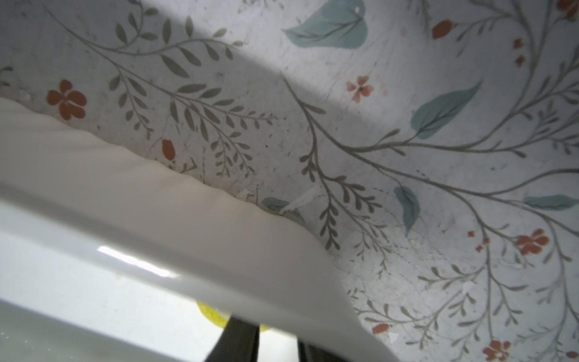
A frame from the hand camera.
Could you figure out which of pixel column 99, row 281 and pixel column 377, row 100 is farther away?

pixel column 99, row 281

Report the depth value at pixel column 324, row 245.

11.2 centimeters

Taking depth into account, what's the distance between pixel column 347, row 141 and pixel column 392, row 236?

5.6 centimeters

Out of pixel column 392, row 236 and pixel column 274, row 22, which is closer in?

pixel column 274, row 22

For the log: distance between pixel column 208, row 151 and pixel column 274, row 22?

6.0 centimeters

